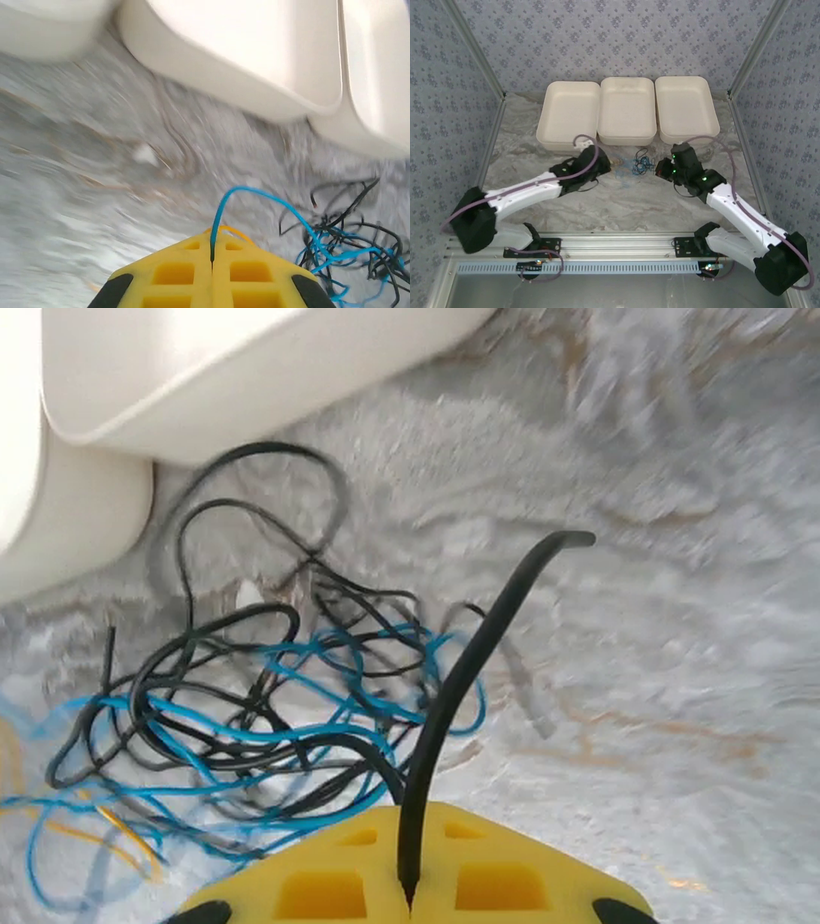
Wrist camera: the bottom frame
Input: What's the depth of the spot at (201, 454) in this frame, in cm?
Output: 30.9 centimeters or so.
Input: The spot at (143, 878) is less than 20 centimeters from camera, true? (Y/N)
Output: N
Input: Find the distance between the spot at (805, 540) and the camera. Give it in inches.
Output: Somewhere near 7.2 inches.
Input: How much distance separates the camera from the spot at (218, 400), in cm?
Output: It's roughly 25.5 centimeters from the lens.
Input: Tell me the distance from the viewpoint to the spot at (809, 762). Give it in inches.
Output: That's 7.0 inches.
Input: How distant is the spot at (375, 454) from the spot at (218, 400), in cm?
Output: approx 7.4 centimeters
